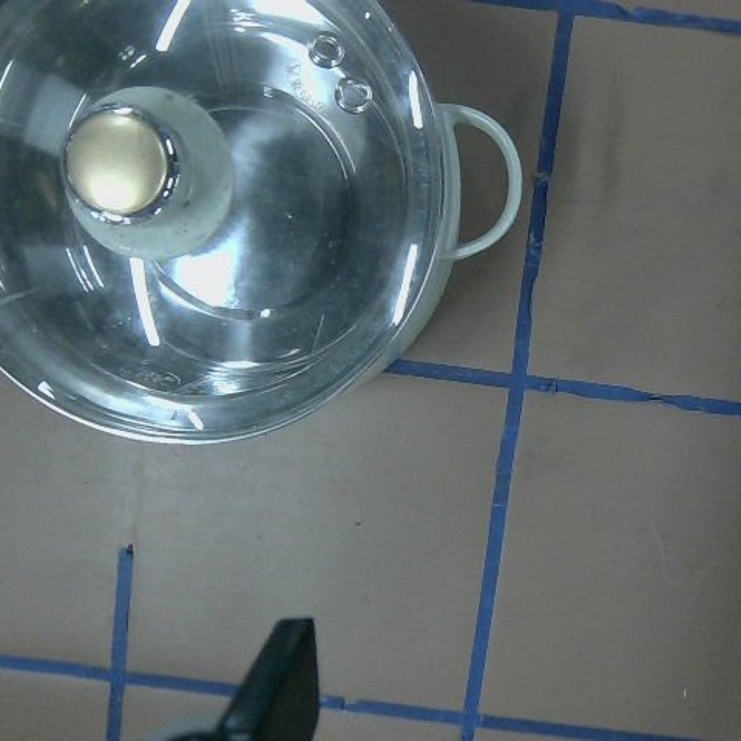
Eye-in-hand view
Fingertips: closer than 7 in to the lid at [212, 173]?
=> No.
